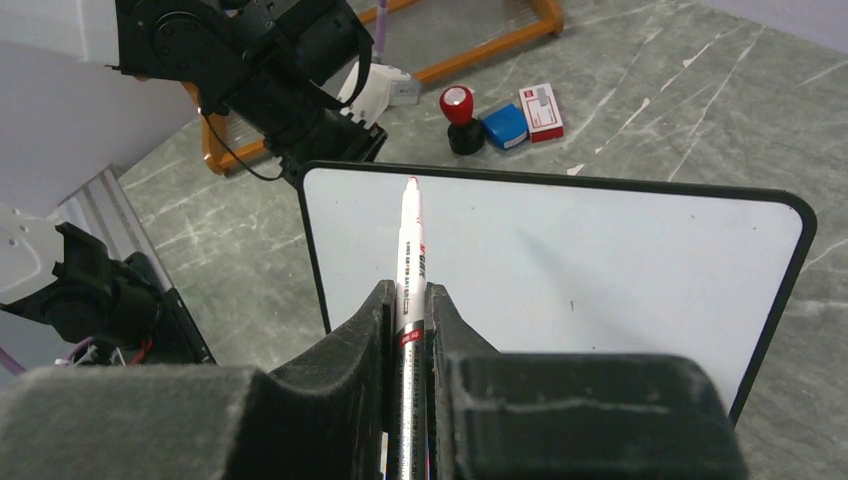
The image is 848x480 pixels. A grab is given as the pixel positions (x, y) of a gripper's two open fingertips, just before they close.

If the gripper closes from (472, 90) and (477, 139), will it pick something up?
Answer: Yes

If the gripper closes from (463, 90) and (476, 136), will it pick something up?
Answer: Yes

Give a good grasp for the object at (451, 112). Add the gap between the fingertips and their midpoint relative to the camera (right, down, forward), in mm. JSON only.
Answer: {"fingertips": [[512, 94], [524, 148]], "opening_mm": 85, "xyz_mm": [101, -138, 506]}

